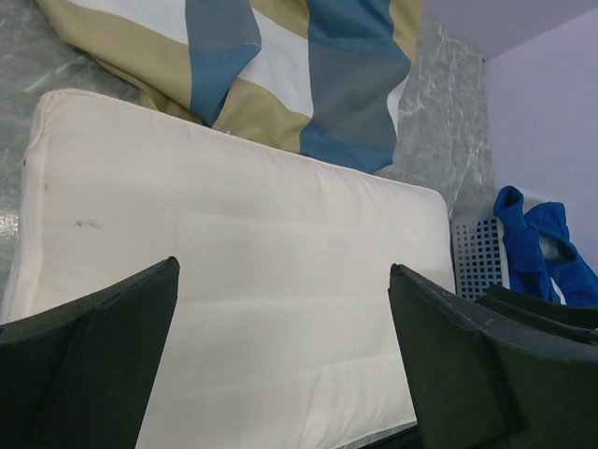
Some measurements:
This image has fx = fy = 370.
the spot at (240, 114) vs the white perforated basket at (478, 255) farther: the white perforated basket at (478, 255)
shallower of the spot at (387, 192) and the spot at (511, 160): the spot at (387, 192)
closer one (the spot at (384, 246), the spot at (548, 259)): the spot at (384, 246)
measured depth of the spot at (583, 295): 23.4 inches
